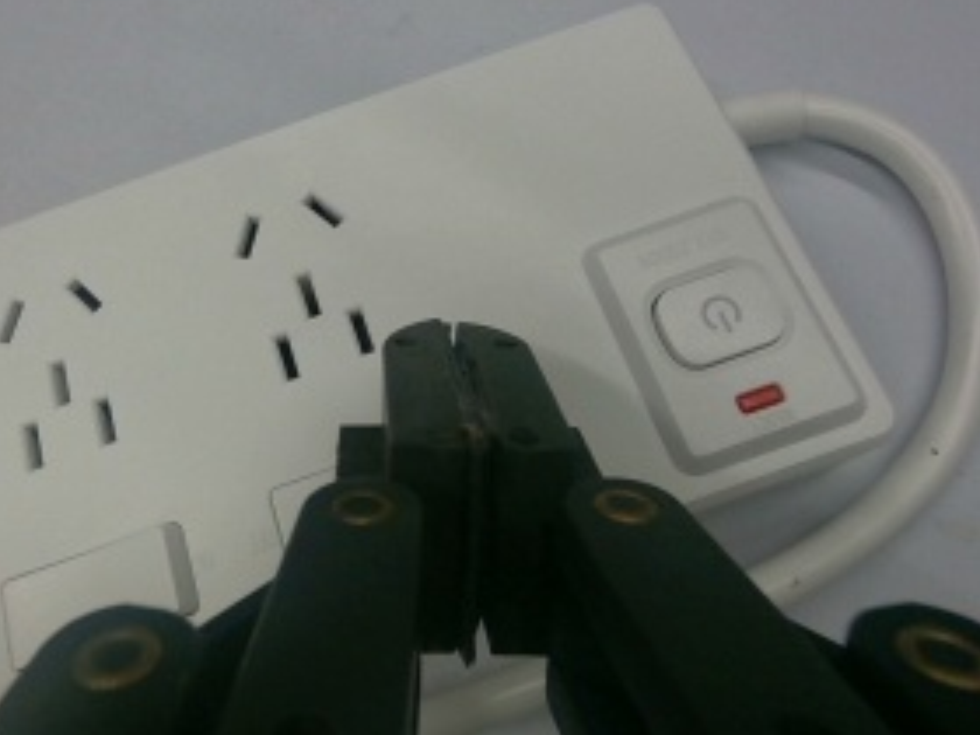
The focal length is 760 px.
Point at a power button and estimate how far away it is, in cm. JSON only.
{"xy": [722, 313], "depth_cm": 11.4}
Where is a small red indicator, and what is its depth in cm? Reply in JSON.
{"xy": [764, 397], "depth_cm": 10.9}
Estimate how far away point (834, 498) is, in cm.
12.7
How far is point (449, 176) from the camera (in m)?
0.130
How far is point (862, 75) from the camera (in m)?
0.153
